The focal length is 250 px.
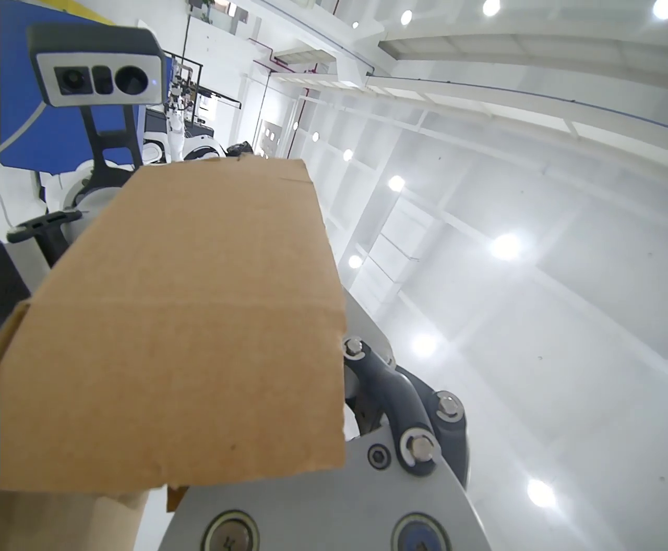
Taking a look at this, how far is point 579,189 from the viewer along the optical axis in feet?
11.201

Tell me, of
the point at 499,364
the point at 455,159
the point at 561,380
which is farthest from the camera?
the point at 455,159

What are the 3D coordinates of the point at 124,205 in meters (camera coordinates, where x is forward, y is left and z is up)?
(0.086, 0.072, 0.028)

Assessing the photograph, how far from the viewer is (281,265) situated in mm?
76

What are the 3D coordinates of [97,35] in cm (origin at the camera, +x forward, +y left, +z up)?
(11.1, 11.7, 12.7)

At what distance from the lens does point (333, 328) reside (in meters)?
0.064

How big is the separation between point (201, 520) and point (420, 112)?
23.247 feet

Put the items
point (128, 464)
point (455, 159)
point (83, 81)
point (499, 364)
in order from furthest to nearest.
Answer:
point (455, 159), point (499, 364), point (83, 81), point (128, 464)

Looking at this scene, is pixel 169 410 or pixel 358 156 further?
pixel 358 156

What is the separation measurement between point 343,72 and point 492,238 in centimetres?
536.9

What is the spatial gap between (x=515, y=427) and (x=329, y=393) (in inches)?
185.64

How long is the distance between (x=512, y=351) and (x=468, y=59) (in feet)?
17.655

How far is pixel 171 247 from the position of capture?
7.6 centimetres

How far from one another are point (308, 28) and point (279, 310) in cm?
767.3

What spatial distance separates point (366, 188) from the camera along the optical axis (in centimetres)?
660.6

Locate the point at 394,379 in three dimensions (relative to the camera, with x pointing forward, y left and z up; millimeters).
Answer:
(80, -22, -31)

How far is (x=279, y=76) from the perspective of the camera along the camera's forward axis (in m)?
7.693

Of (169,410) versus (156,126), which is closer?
(169,410)

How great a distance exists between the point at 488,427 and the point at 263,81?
1066.4 cm

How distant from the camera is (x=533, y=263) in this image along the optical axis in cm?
383.7

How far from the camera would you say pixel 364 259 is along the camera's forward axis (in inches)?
270.57

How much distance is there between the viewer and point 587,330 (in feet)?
10.033
